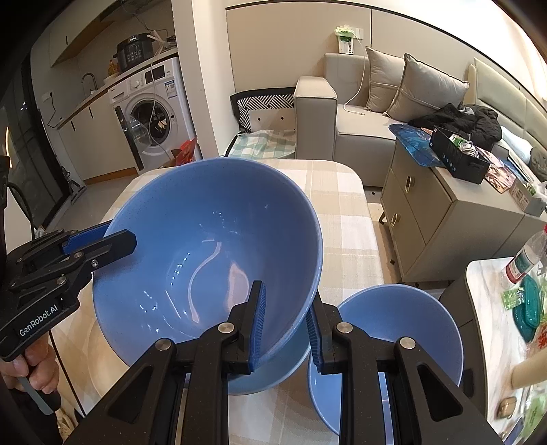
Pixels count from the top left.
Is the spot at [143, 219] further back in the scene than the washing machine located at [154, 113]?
no
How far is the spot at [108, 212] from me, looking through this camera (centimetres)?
Somewhere near 45.8 centimetres.
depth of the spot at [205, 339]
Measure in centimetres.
Roughly 6.9 centimetres.
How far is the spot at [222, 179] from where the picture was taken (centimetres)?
It's about 17.3 centimetres away.
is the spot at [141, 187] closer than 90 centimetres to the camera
yes
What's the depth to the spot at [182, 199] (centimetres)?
Looks like 17.3 centimetres.
